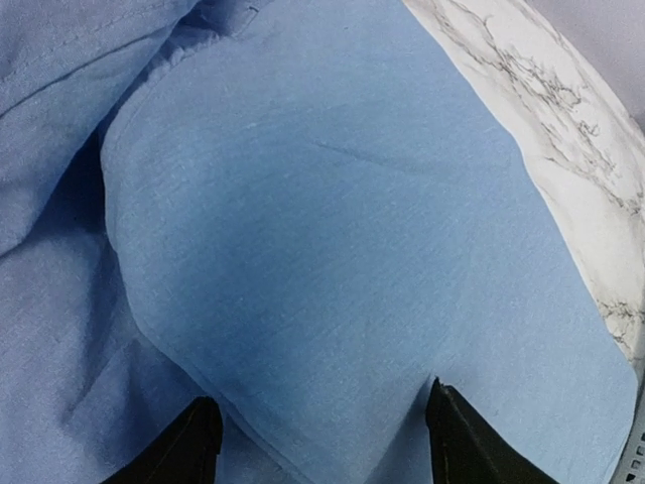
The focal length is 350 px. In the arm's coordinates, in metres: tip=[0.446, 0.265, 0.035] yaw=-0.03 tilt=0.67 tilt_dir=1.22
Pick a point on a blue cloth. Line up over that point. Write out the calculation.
Blue cloth: pixel (330, 236)
Going straight down, the gripper lands at: (314, 410)
Offset right in the picture ≈ 0.008 m
Offset up in the picture ≈ 0.055 m
Picture right, in the arm's axes = (cos(yaw), sin(yaw)) = (cos(-0.03), sin(-0.03)) = (1.000, -0.030)
Picture up, in the arm's axes = (-sin(yaw), cos(yaw)) = (0.030, 1.000)
Move = offset right × picture right + offset up × picture up = 0.008 × (1.000, -0.030) + 0.055 × (0.030, 1.000) = (0.010, 0.055) m
Goal = tip + move = (0.446, 0.265) + (0.010, 0.055) = (0.456, 0.320) m
Length of the move = √(0.010² + 0.055²) = 0.056 m
Already lined up (within 0.02 m)? 0.056 ≥ 0.02, so no
